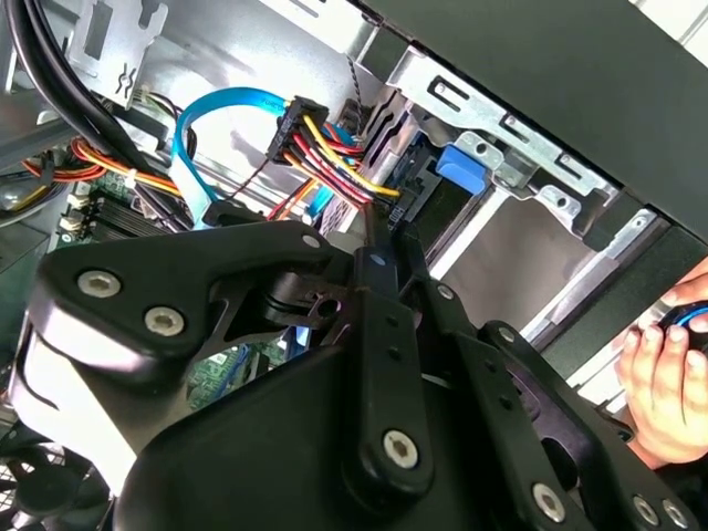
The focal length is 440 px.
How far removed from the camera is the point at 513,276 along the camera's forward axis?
0.748 ft

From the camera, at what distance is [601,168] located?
13.2 centimetres

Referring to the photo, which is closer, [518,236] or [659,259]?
[659,259]

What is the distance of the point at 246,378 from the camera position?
0.332 meters

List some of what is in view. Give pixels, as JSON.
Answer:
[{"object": "pale blue ribbon cable", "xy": [235, 97]}]

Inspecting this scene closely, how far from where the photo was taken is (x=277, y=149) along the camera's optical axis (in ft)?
0.491

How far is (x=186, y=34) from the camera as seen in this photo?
266 mm

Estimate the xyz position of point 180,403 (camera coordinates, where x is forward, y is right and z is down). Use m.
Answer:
(0.070, -0.028, 0.023)

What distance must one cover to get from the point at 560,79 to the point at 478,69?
0.023 m

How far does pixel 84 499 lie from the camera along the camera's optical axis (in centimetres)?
32.4

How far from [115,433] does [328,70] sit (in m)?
0.260

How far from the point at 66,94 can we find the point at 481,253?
0.747ft

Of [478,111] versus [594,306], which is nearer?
[478,111]

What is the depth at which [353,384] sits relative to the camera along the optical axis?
7.5cm

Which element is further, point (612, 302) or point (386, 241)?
point (612, 302)

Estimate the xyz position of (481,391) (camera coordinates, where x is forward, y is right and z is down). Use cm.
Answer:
(8.4, 2.5, 2.5)

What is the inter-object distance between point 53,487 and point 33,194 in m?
0.212

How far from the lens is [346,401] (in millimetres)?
74
